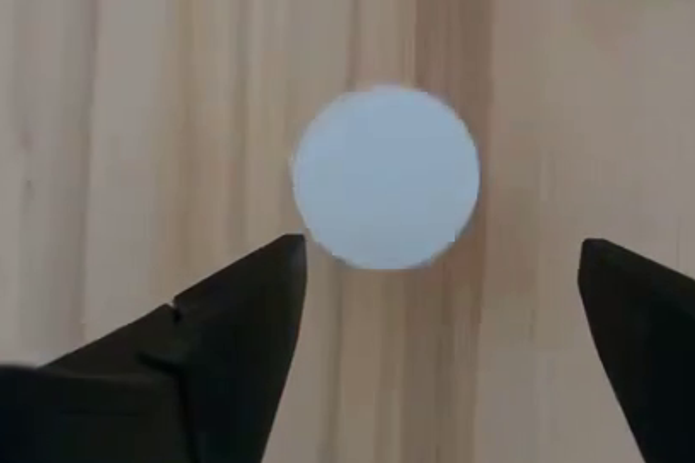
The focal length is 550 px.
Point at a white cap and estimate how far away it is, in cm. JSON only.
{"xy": [387, 160], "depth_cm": 13.0}
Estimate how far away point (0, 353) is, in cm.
19.1
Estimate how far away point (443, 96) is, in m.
0.197
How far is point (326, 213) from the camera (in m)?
0.131
